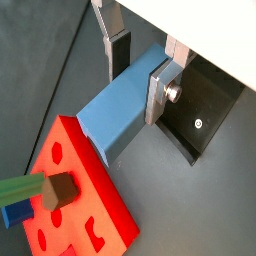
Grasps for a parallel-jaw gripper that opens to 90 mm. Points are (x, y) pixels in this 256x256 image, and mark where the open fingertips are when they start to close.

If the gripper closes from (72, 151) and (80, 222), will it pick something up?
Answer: No

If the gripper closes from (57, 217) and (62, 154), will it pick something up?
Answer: Yes

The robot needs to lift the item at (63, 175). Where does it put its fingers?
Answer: [[59, 165], [66, 213]]

